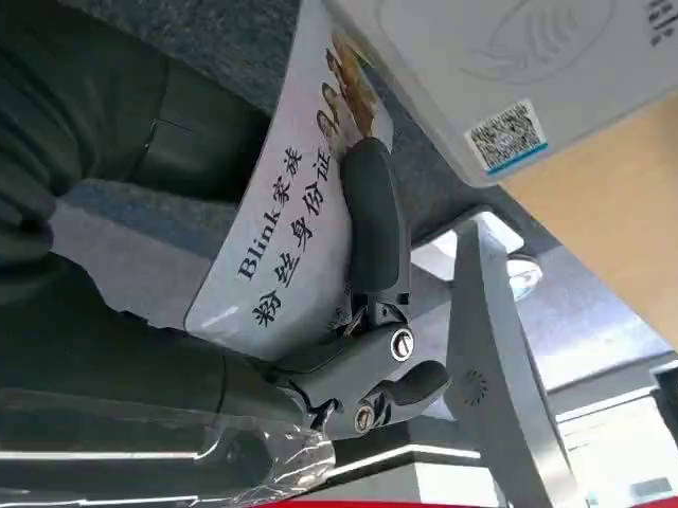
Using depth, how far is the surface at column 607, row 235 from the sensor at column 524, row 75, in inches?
6.6

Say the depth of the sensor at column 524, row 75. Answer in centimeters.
13.1

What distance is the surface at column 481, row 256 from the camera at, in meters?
1.339

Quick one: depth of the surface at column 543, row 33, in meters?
0.120

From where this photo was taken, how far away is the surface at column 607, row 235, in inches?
10.1

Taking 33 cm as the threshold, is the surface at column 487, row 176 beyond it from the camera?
no

